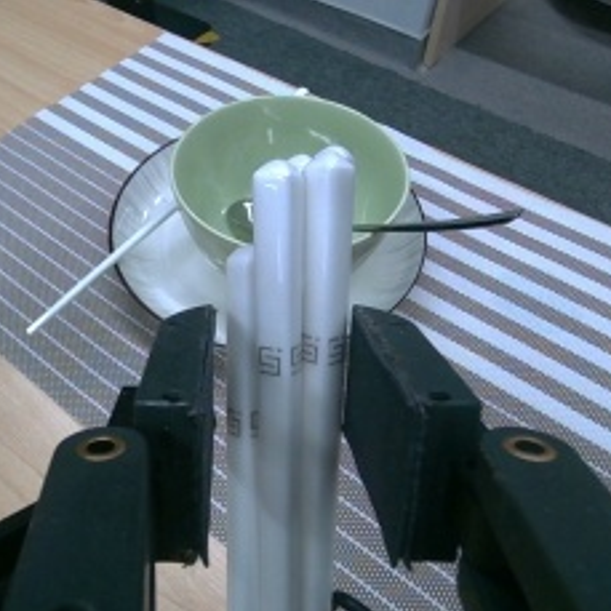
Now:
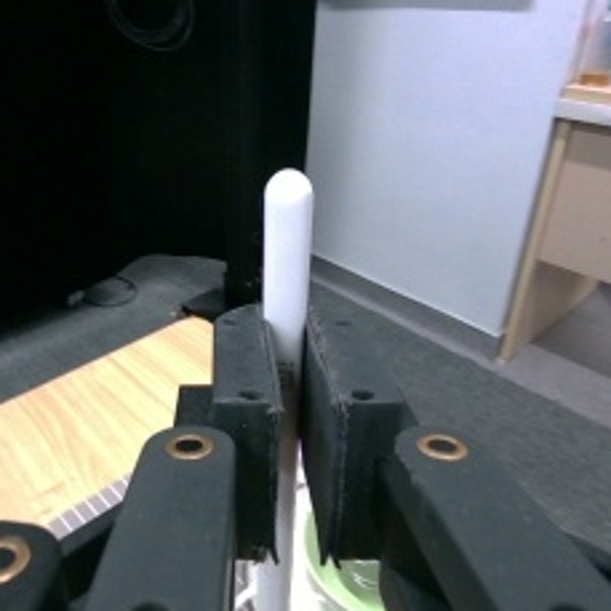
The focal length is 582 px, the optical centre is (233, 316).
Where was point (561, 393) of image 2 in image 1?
[483, 97]
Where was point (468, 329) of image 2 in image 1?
[389, 33]
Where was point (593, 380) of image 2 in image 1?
[516, 80]
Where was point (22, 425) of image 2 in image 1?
out of view
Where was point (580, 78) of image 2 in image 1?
out of view
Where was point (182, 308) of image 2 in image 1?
hidden
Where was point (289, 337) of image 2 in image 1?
moved
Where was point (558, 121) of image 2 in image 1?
out of view
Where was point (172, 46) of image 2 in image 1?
out of view
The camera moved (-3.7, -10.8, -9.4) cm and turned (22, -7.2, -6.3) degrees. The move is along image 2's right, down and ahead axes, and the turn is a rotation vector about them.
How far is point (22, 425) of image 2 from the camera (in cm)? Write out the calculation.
In image 1: out of view, so can't triangulate
Depth ≈ 60.6 cm
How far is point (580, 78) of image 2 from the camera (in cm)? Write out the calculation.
In image 1: out of view, so can't triangulate
Depth ≈ 124.9 cm
